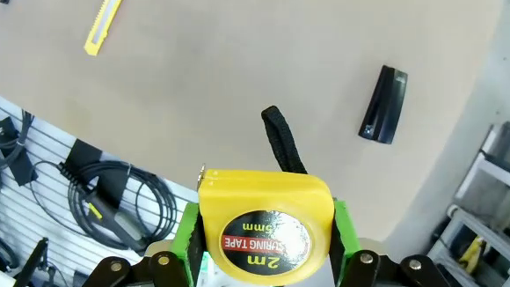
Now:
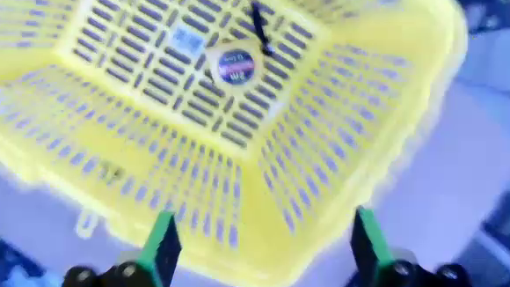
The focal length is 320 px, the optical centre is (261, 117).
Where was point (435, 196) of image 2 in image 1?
[435, 9]
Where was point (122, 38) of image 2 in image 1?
out of view
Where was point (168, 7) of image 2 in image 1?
out of view
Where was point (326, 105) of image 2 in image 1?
out of view
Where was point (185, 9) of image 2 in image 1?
out of view
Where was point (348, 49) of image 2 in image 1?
out of view
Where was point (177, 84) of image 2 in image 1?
out of view
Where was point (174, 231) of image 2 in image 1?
on the gripper
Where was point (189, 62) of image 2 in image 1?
out of view
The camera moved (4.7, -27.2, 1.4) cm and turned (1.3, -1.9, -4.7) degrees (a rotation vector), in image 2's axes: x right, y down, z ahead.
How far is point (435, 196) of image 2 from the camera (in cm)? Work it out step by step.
In image 1: (435, 9)
Lens distortion: too large to triangulate
Depth: about 44.4 cm
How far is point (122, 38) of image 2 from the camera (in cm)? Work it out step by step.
In image 1: out of view, so can't triangulate
Depth: about 34.0 cm
